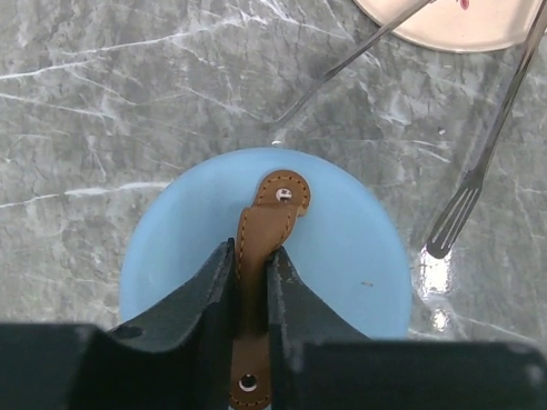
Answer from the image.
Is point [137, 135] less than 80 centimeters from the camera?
Yes
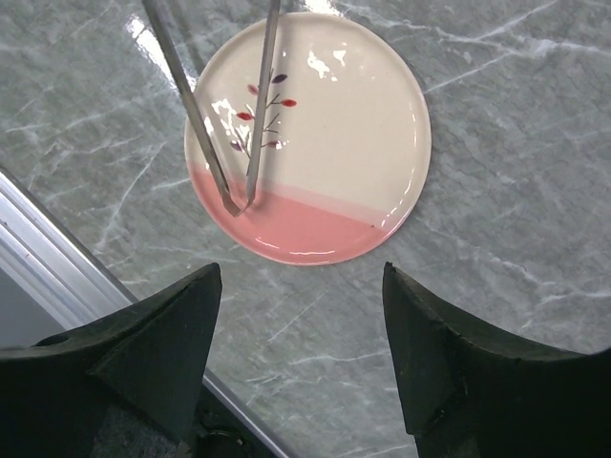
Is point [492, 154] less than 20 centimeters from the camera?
No
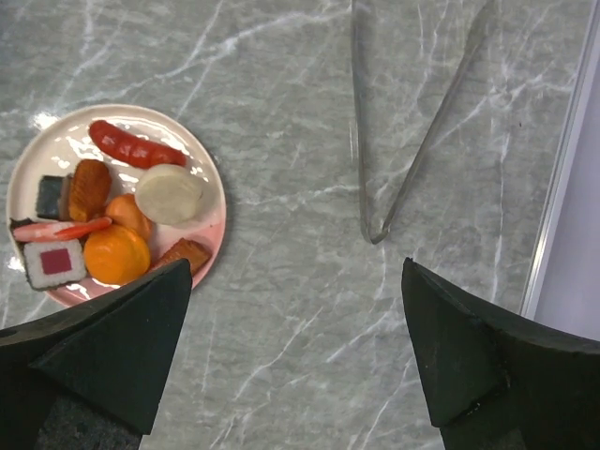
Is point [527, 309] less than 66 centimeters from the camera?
Yes
